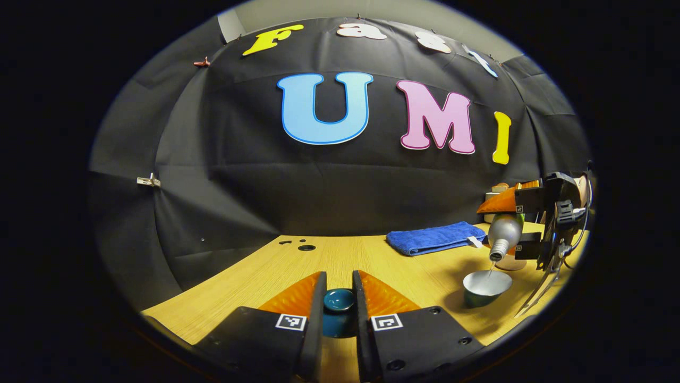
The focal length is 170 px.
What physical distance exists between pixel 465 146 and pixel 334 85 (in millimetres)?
580

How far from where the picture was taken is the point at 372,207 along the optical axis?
594 mm

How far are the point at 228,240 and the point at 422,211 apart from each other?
30.58 inches

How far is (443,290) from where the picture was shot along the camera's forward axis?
206mm

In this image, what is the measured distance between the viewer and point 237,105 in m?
0.458

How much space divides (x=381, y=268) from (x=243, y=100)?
744 mm

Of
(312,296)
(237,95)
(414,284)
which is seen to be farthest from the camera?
(237,95)

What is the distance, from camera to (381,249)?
18.98 inches

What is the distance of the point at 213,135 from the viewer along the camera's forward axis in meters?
0.470

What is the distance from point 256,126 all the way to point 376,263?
0.600 metres

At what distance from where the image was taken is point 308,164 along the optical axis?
0.544 meters

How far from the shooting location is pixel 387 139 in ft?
1.749

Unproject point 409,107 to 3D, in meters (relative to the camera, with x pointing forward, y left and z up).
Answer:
(0.501, -0.252, 0.355)

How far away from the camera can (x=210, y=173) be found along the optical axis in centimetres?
49.1

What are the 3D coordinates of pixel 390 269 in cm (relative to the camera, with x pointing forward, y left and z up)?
(33.1, -11.3, -19.3)

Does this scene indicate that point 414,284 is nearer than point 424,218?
Yes

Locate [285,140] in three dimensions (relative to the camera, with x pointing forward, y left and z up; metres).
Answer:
(0.513, 0.182, 0.198)

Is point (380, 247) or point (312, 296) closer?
point (312, 296)

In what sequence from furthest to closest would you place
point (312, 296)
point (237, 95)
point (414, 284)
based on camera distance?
point (237, 95) > point (414, 284) > point (312, 296)

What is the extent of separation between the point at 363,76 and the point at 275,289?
744mm

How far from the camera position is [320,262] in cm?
38.5

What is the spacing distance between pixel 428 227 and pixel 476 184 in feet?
1.090

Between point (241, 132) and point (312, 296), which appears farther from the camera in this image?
point (241, 132)
